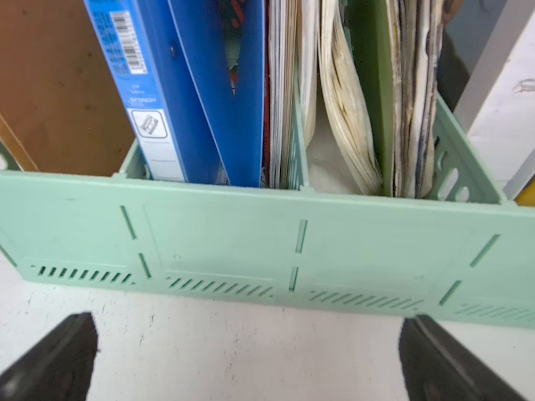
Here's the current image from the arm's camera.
Question: How far left or right of the fingertips is the mint-green file organiser at (307, 242)? Roughly is fine.
Answer: 1 inch to the right

Question: What is the remaining forward travel for the fingers to reach the mint-green file organiser at (307, 242)? Roughly is fine.
Answer: 2 inches

